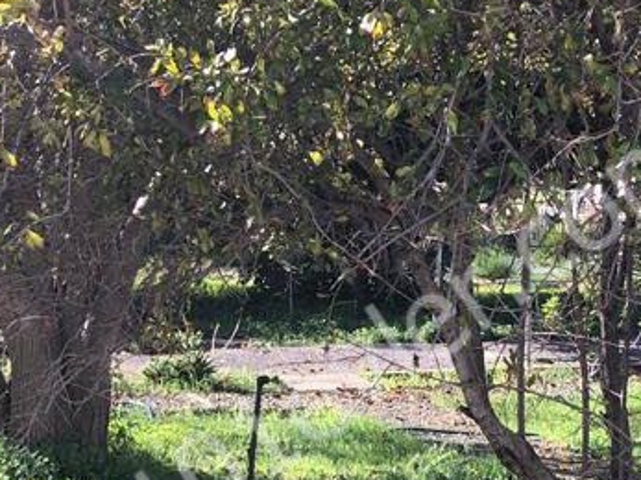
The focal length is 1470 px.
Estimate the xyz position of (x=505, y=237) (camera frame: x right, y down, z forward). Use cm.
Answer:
(53, -1, 422)

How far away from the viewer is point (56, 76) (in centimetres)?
444

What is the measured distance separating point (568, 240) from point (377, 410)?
27.0 feet

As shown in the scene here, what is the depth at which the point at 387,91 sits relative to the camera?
13.8ft

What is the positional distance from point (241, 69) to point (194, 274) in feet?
3.39

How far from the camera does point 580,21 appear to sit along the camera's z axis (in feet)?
13.1

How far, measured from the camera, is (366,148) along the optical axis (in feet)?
14.7

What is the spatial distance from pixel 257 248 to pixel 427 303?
2.01ft

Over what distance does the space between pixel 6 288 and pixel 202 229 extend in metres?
1.99

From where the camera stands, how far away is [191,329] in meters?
5.73

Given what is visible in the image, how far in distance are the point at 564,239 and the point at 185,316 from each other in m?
2.05

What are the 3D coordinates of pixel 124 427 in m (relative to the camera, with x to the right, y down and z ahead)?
(-1.35, 1.30, 10.16)

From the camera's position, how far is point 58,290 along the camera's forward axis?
6.02m

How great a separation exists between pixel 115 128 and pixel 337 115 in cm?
74

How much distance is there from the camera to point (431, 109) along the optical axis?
405cm

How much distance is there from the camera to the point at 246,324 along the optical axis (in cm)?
1744

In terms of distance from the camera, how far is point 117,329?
5.53m

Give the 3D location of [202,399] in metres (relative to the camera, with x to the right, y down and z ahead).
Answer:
(-1.01, 1.37, 12.55)
